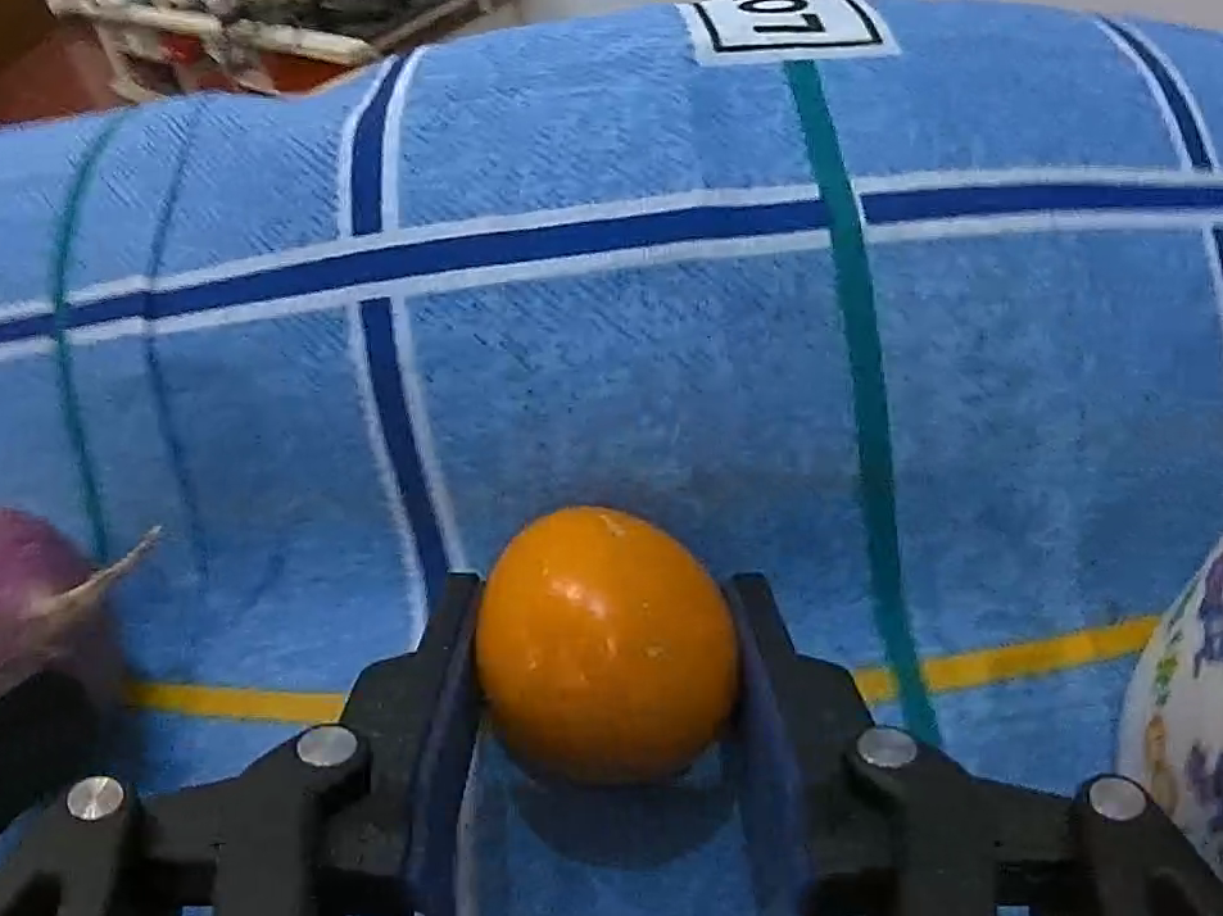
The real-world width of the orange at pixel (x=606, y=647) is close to 3.5 cm.
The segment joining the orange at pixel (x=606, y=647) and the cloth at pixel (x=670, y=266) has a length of 6.2 cm.
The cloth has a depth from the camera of 12.6 cm.
